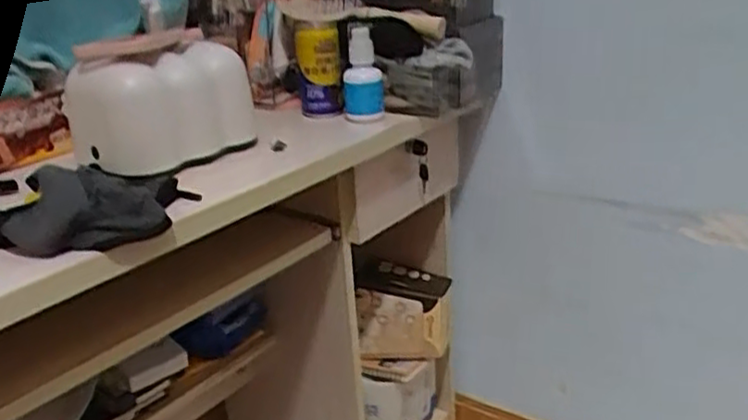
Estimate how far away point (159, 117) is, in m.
0.72
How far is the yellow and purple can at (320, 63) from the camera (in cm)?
90.1
